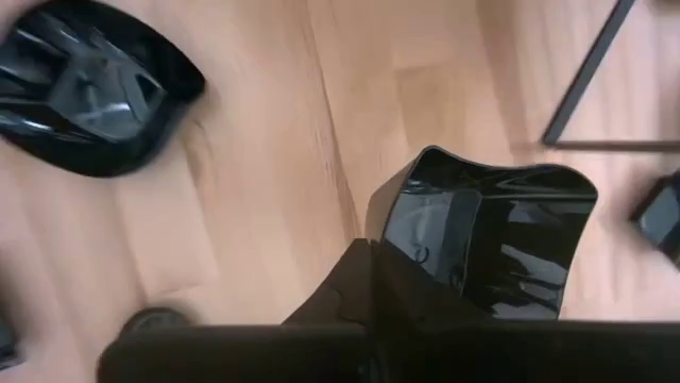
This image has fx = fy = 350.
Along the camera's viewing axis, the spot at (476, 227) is 13.4 cm out.
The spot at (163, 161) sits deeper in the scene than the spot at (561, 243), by 7.1 cm.
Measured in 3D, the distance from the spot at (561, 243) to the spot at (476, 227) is 3.3 cm.
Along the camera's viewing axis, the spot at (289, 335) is 3.5 cm out.
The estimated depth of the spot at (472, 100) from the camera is 23.4 cm.
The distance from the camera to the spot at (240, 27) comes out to 20.2 cm.
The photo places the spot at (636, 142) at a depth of 26.6 cm.
